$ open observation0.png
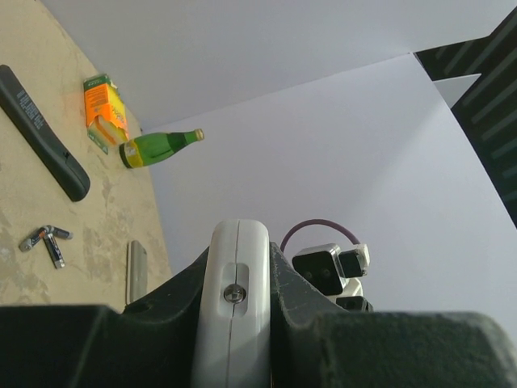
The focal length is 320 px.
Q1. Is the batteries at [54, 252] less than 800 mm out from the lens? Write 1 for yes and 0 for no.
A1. 1

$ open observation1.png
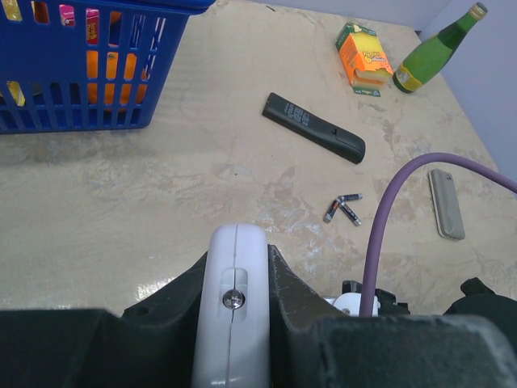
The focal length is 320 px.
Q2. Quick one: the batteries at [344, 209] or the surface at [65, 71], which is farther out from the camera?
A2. The batteries at [344, 209]

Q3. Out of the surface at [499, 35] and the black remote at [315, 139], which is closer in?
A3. The black remote at [315, 139]

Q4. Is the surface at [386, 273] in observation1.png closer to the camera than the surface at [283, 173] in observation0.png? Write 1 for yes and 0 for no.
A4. 1

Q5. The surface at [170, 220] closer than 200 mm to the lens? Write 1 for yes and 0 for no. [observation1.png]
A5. 0

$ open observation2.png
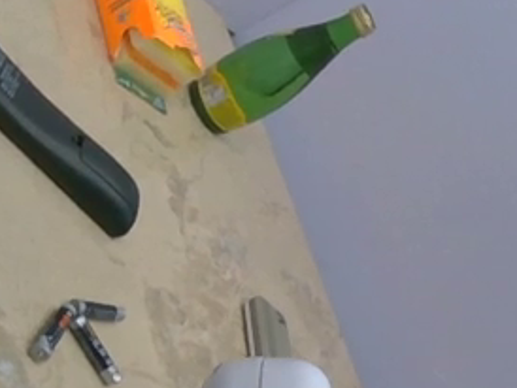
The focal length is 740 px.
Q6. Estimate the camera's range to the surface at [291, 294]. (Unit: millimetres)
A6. 747 mm

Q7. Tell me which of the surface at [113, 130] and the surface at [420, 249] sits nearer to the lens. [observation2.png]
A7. The surface at [113, 130]

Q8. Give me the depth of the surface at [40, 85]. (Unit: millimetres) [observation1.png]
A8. 281 mm

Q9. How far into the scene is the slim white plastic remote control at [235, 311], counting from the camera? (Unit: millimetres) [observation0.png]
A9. 73 mm

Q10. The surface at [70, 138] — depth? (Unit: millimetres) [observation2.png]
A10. 473 mm

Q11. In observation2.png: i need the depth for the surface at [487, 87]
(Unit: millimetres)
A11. 858 mm

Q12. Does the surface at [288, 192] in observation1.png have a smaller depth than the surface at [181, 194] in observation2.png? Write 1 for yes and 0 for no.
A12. 1

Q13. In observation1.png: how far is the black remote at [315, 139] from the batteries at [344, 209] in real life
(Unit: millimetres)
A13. 121 mm

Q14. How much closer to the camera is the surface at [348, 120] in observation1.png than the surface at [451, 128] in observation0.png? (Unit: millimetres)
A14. 376 mm

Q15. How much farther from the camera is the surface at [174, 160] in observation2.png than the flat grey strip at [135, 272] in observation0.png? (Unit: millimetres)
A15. 87 mm

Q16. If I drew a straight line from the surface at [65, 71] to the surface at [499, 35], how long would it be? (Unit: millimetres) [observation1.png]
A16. 854 mm

